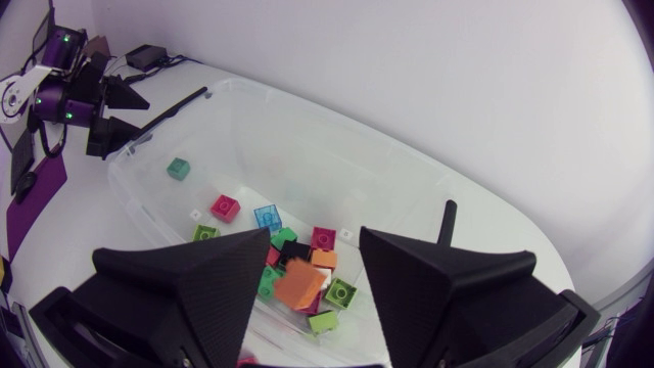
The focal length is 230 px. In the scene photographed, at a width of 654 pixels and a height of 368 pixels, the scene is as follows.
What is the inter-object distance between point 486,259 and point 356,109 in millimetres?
501

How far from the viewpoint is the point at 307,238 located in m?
0.326

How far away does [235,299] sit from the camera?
7.7 cm

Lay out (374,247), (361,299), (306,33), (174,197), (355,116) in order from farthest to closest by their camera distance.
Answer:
(355,116), (306,33), (361,299), (174,197), (374,247)

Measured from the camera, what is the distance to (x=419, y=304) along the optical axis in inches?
2.29

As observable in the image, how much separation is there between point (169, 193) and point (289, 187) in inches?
6.25

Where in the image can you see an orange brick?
[299,284]

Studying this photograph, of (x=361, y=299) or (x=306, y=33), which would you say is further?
(x=306, y=33)

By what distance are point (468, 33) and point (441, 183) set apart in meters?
0.311

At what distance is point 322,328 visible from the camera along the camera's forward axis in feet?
0.707

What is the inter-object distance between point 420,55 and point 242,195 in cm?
40.5

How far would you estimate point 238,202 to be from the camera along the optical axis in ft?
1.071

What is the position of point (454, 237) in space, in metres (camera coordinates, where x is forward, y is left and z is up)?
(0.347, -0.240, -0.115)

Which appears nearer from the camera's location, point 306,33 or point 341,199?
point 341,199

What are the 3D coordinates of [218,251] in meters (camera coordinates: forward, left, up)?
(0.070, 0.033, -0.027)

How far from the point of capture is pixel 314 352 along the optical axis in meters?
0.094

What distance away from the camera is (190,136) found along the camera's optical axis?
237 mm

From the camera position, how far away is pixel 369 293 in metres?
0.279
